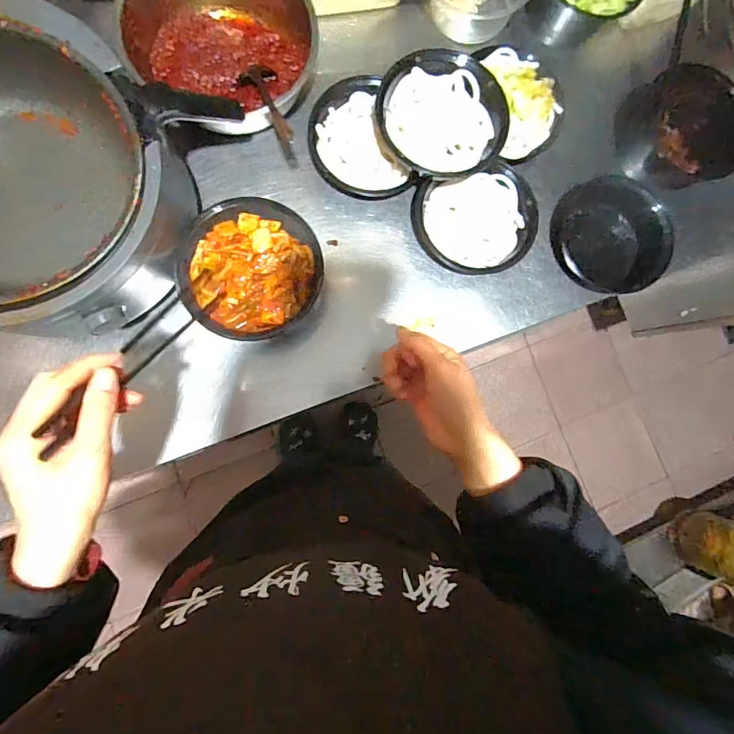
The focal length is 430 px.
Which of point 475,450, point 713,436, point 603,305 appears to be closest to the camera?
point 475,450

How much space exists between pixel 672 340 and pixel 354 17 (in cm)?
172.0

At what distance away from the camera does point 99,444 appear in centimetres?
32.1

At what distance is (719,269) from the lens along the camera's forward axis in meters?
0.855

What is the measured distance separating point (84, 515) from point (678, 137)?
2.876 ft

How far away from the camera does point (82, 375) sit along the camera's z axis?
1.074 ft

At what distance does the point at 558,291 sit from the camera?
628mm

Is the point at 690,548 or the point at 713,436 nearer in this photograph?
the point at 690,548

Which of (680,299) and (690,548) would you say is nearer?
(680,299)

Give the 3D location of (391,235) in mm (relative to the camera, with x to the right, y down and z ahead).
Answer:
(38, -200, 624)

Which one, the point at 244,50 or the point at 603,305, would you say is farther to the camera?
the point at 603,305

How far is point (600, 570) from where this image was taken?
324 mm

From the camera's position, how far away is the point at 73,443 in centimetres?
31.3

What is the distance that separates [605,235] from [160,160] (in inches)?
24.72

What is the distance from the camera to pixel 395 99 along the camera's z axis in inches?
20.92

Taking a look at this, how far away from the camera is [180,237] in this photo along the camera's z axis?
1.623ft

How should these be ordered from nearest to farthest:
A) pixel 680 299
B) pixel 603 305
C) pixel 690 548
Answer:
pixel 680 299 → pixel 690 548 → pixel 603 305

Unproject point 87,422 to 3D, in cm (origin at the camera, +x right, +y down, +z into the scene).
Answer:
(-20.0, 3.8, 32.0)

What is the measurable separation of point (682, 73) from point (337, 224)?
0.597m

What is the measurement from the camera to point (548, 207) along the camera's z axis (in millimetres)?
646

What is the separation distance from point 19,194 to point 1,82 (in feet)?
0.387

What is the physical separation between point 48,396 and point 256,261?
0.267 m

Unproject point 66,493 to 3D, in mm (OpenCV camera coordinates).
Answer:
(-205, 84, 310)
